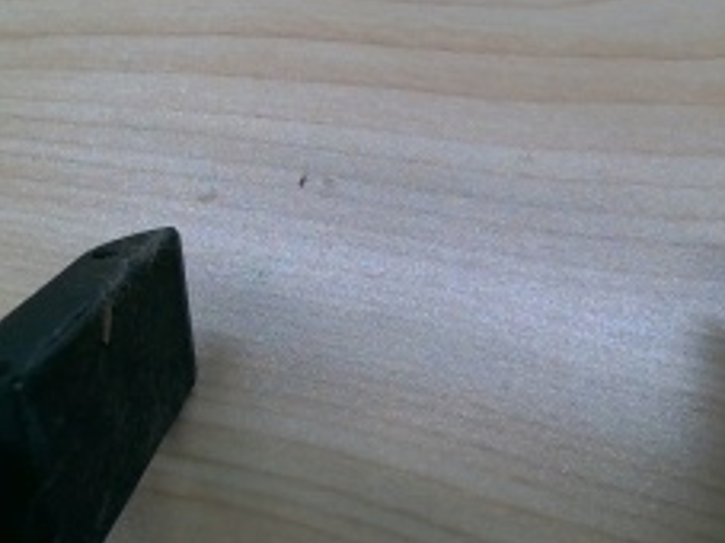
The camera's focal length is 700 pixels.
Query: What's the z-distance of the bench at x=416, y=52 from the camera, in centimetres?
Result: 12.4 centimetres
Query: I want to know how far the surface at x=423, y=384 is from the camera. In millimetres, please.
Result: 99 millimetres
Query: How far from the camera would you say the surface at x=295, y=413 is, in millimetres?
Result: 99 millimetres
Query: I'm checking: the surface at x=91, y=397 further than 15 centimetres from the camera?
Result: No
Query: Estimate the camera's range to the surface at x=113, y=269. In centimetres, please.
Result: 7.7 centimetres
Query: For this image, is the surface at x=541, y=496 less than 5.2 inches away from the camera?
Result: Yes
